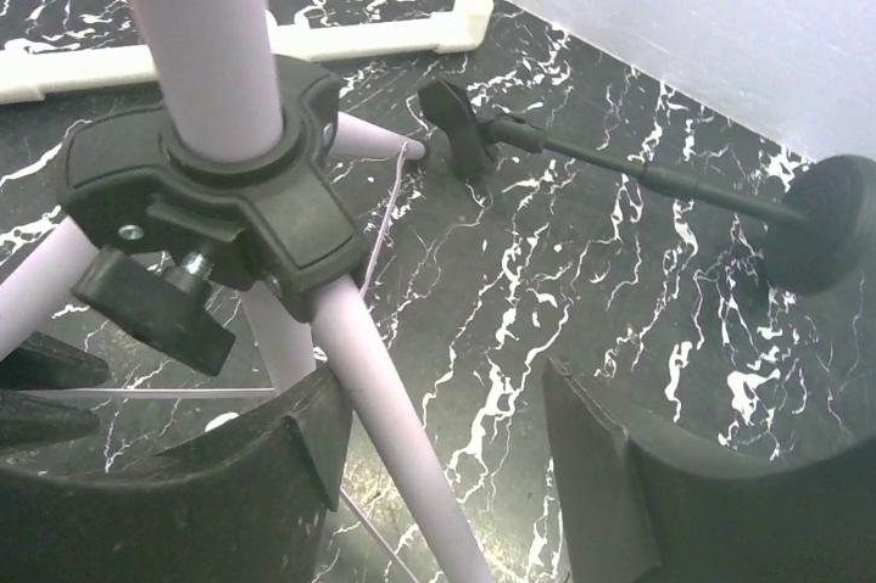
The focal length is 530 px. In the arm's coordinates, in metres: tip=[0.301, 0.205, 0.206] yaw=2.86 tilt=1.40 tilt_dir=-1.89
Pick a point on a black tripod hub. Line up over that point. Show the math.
Black tripod hub: at (219, 183)
Where the gripper would land: (381, 486)
Offset right in the picture ≈ -0.049 m
Offset up in the picture ≈ 0.011 m
Picture right, in the arm's axes = (cos(yaw), sin(yaw)) = (cos(2.86), sin(2.86)) = (-0.961, 0.278)
Picture up, in the arm's axes = (-sin(yaw), cos(yaw)) = (-0.278, -0.961)
Move = offset right · picture right + offset up · picture up = -0.049 · (-0.961, 0.278) + 0.011 · (-0.278, -0.961) = (0.044, -0.024) m
Goal = tip + move = (0.301, 0.205) + (0.044, -0.024) = (0.345, 0.181) m
Length of the move = √(0.044² + (-0.024)²) = 0.050 m
Already lined up (within 0.02 m)? 0.050 ≥ 0.02, so no
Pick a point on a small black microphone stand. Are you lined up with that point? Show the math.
Small black microphone stand: at (670, 183)
Where the gripper would land: (381, 486)
Offset right in the picture ≈ 0.200 m
Offset up in the picture ≈ 0.212 m
Picture right, in the arm's axes = (cos(yaw), sin(yaw)) = (cos(2.86), sin(2.86)) = (-0.961, 0.278)
Picture up, in the arm's axes = (-sin(yaw), cos(yaw)) = (-0.278, -0.961)
Move = offset right · picture right + offset up · picture up = 0.200 · (-0.961, 0.278) + 0.212 · (-0.278, -0.961) = (-0.251, -0.148) m
Goal = tip + move = (0.301, 0.205) + (-0.251, -0.148) = (0.050, 0.057) m
Length of the move = √((-0.251)² + (-0.148)²) = 0.291 m
Lined up (within 0.02 m)? 0.291 ≥ 0.02, so no
